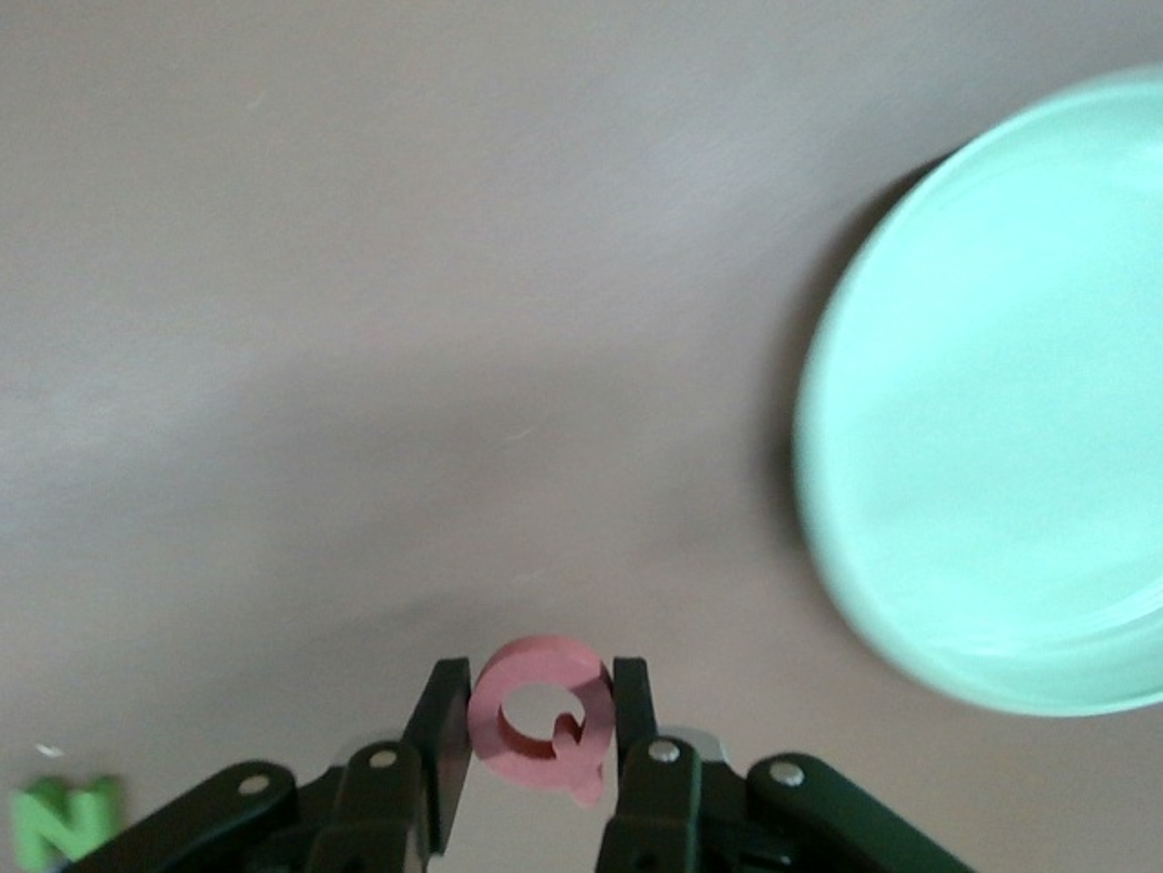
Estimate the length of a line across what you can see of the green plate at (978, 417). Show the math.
Physical size ≈ 18.0 cm
Edge pixels: (979, 139), (979, 702)
Apparent size = 702 - 139 = 563 px
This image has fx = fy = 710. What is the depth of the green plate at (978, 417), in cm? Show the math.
Depth = focal length · physical size / apparent size = 710 · 18.0 / 563 = 22.7 cm
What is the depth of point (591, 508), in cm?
24.0
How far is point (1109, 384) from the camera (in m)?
0.238
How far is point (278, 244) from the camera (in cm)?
22.0
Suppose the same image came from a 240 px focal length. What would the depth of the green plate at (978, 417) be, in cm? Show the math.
Depth = focal length · physical size / apparent size = 240 · 18.0 / 563 = 7.7 cm
